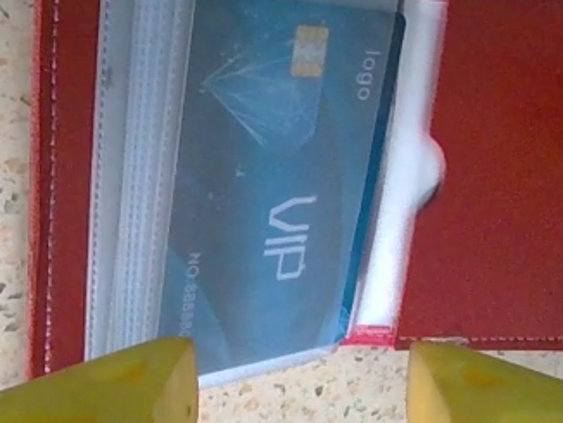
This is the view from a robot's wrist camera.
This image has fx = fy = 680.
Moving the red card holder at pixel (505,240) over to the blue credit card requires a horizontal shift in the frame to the left.
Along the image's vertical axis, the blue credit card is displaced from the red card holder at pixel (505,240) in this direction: up.
